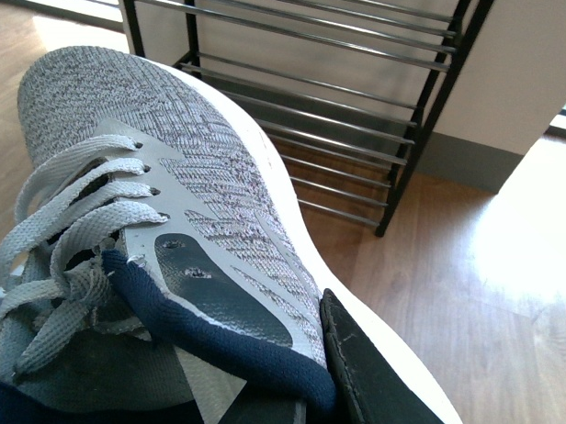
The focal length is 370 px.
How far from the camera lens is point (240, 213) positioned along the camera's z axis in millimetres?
100

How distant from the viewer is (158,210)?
0.295 ft

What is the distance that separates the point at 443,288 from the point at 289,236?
25.84 inches

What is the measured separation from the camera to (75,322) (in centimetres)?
9.9

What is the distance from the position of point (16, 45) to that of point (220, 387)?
1.426m

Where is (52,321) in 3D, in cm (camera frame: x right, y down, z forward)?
(-6.3, 3.0, 9.9)

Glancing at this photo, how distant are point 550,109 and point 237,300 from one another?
84.2 centimetres

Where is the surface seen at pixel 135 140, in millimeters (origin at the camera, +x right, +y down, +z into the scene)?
(-48, -23, 121)

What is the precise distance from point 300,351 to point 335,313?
0.016 m

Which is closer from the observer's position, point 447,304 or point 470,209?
point 447,304

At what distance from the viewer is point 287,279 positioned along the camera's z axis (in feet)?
0.278

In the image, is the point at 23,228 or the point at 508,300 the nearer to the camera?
the point at 23,228

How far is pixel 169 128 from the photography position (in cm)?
12.7

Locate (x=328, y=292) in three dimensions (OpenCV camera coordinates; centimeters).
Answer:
(1.1, 2.0, 9.2)

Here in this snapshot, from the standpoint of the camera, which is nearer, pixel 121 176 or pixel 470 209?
pixel 121 176

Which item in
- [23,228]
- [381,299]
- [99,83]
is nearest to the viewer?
[23,228]

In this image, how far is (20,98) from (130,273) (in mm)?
137

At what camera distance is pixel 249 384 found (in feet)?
0.202

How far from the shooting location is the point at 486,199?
85.7 centimetres

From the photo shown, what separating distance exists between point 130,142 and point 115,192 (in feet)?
0.099

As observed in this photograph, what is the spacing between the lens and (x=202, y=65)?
32.66 inches

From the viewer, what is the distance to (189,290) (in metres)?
0.068

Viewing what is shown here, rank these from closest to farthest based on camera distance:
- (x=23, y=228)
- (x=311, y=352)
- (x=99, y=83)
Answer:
(x=311, y=352) → (x=23, y=228) → (x=99, y=83)
